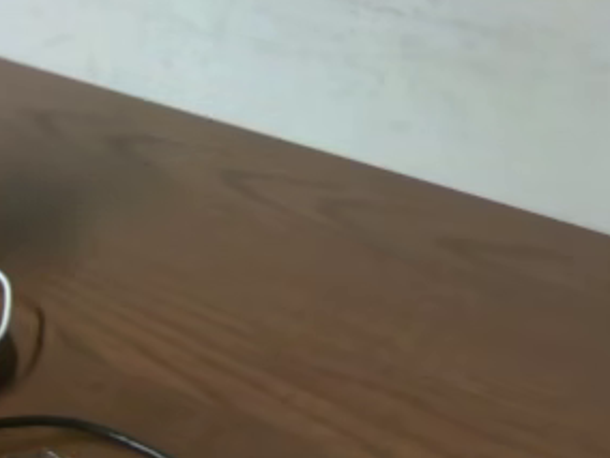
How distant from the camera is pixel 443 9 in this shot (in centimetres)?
55.0

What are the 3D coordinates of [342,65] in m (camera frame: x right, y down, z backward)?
(0.034, -0.138, -0.606)

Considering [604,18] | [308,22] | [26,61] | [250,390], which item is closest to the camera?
[250,390]

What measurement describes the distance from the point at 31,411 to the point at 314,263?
206 millimetres

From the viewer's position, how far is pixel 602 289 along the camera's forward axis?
48.7cm

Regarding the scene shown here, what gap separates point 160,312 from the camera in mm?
419

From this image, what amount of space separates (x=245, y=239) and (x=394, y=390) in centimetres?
17.8

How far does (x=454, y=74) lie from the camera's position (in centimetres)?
56.3

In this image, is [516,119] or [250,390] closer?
[250,390]

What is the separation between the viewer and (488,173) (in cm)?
57.9

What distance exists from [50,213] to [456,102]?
0.32 meters

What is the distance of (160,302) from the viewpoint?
42.8 cm

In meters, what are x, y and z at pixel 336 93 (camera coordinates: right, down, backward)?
(0.029, -0.117, -0.618)

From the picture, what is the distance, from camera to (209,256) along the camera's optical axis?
47.9 centimetres

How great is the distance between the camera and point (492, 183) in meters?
0.58

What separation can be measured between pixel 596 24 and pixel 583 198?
0.14 meters

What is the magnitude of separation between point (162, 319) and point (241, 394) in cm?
7.8

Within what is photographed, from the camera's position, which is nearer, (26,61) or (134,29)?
(134,29)

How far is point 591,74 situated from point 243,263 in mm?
296

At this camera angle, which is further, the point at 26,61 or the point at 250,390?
the point at 26,61

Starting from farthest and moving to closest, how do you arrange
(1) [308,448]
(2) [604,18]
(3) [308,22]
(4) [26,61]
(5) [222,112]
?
(4) [26,61] > (5) [222,112] > (3) [308,22] > (2) [604,18] > (1) [308,448]

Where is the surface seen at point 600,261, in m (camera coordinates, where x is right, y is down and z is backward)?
(0.235, 0.025, -0.528)

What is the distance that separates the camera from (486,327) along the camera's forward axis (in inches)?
17.02
